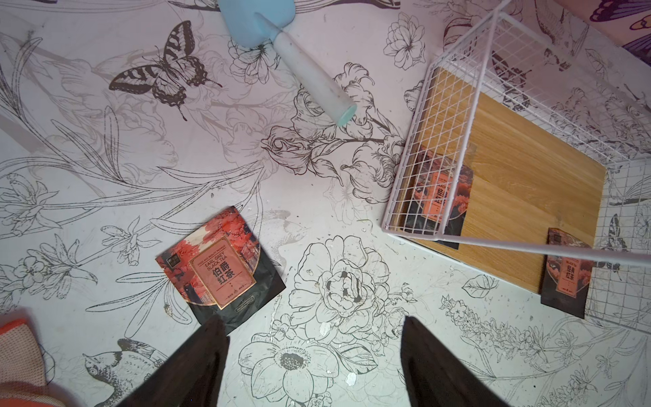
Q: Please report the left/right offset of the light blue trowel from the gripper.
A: 5.8 cm to the left
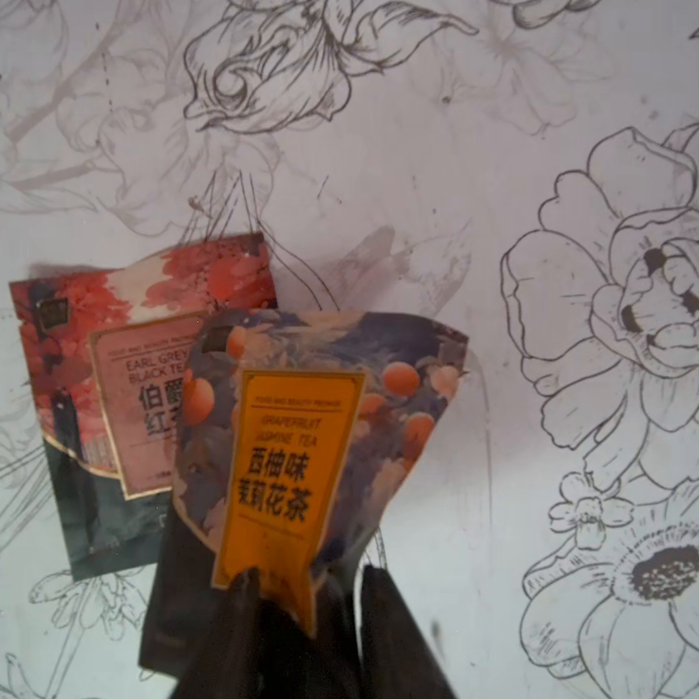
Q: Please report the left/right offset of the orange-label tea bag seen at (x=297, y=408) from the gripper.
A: 0.4 cm to the left
